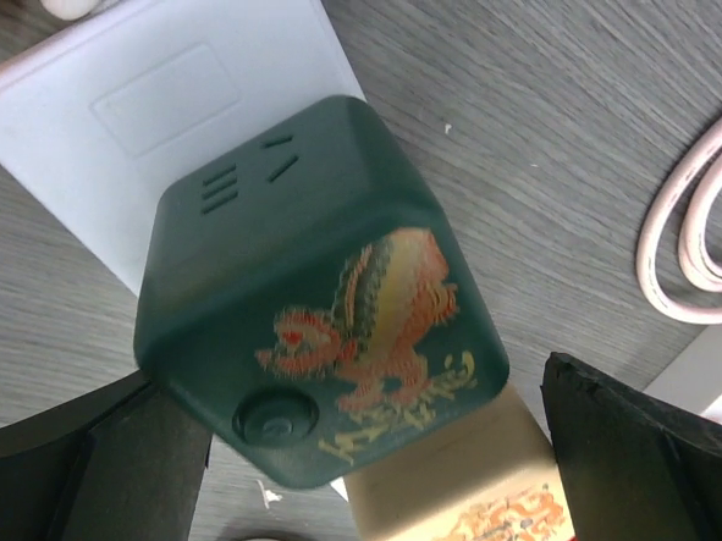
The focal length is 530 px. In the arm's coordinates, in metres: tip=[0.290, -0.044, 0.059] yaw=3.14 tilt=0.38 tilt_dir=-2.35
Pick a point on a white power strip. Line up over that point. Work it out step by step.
White power strip: at (701, 377)
Spot straight below the gripper: (347, 269)
Error right in the picture ≈ 0.174 m
Error up in the picture ≈ -0.083 m
Picture right, in the arm's axes = (cos(yaw), sin(yaw)) = (cos(3.14), sin(3.14)) = (-1.000, 0.002)
Picture up, in the arm's axes = (-sin(yaw), cos(yaw)) = (-0.002, -1.000)
Move = error right * picture right + error up * picture up = 0.174 * (-1.000, 0.002) + (-0.083) * (-0.002, -1.000) = (-0.174, 0.083) m
Target = tip + move = (0.290, -0.044) + (-0.174, 0.083) = (0.116, 0.039) m
Distance to move = sqrt((-0.174)^2 + 0.083^2) = 0.193 m
Lined up before moving (within 0.02 m)? 0.193 >= 0.02, so no
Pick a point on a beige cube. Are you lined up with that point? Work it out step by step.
Beige cube: at (457, 501)
Spot straight below the gripper: (347, 269)
Error right in the picture ≈ 0.009 m
Error up in the picture ≈ -0.017 m
Picture right, in the arm's axes = (cos(yaw), sin(yaw)) = (cos(3.14), sin(3.14)) = (-1.000, 0.002)
Picture up, in the arm's axes = (-sin(yaw), cos(yaw)) = (-0.002, -1.000)
Move = error right * picture right + error up * picture up = 0.009 * (-1.000, 0.002) + (-0.017) * (-0.002, -1.000) = (-0.009, 0.017) m
Target = tip + move = (0.290, -0.044) + (-0.009, 0.017) = (0.281, -0.027) m
Distance to move = sqrt((-0.009)^2 + 0.017^2) = 0.019 m
Lined up (within 0.02 m)? 0.019 < 0.02, so yes
